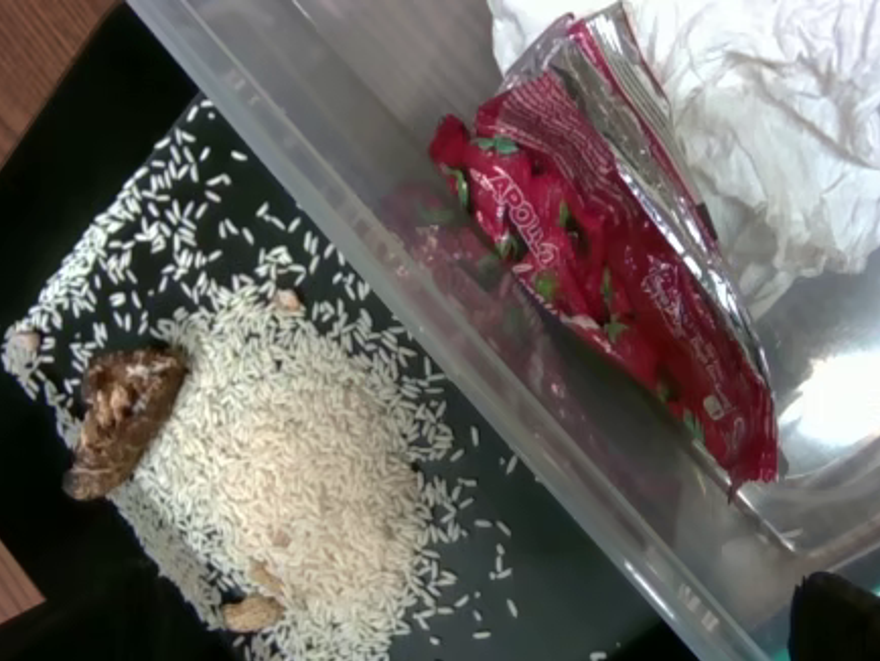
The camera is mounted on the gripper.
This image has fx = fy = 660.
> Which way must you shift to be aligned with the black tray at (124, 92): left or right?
Left
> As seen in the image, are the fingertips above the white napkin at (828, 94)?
No
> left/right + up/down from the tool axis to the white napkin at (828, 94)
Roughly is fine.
Right 0.09 metres; up 0.06 metres
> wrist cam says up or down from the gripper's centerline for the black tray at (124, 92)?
Up
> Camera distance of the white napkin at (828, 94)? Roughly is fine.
0.16 metres
